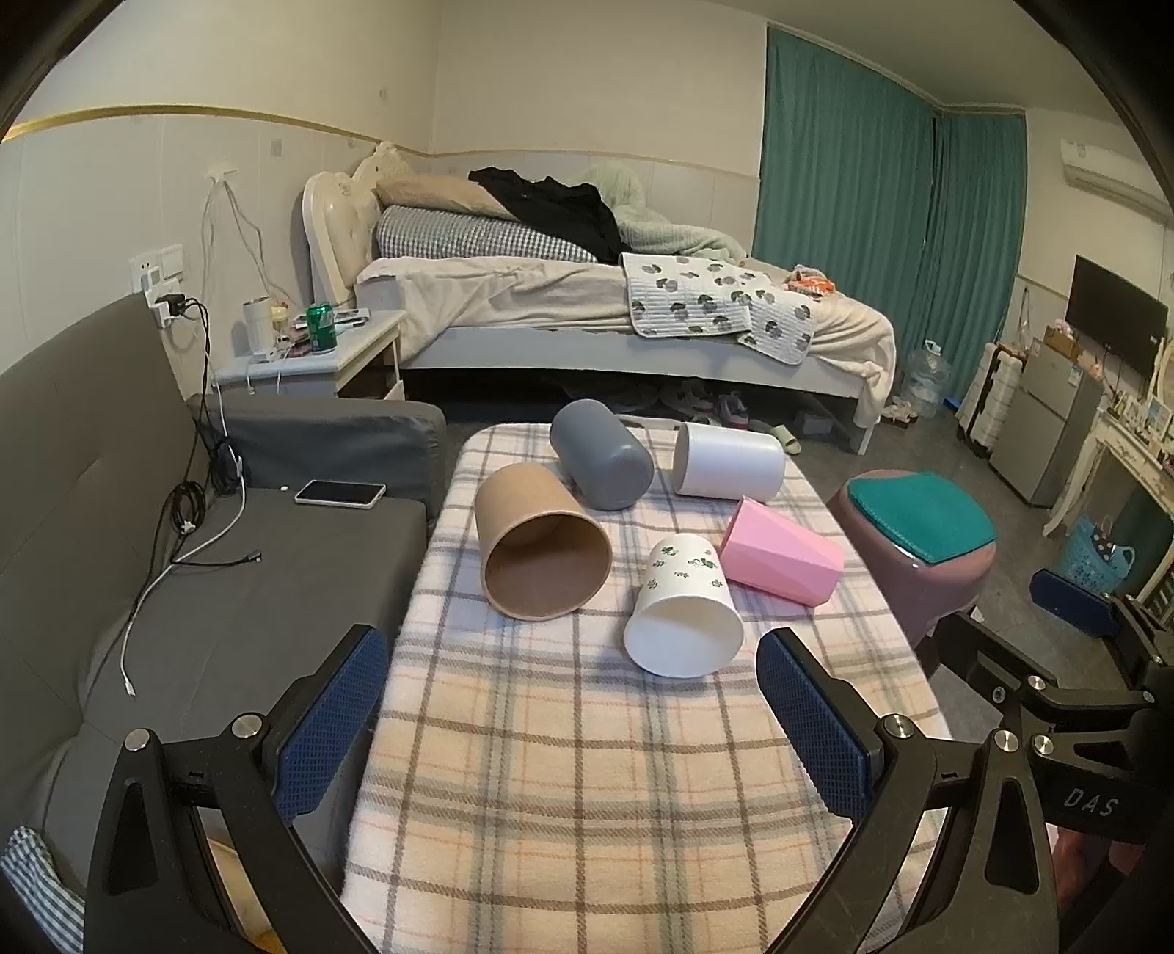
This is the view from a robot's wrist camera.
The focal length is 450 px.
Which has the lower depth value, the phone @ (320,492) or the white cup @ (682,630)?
The white cup
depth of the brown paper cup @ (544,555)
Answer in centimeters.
35.8 cm
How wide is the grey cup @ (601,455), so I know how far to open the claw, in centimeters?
6.9 cm
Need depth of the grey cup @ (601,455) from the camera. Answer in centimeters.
38.7 cm
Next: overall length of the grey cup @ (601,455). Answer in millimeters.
116 mm
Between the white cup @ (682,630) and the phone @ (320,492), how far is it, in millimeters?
712 mm
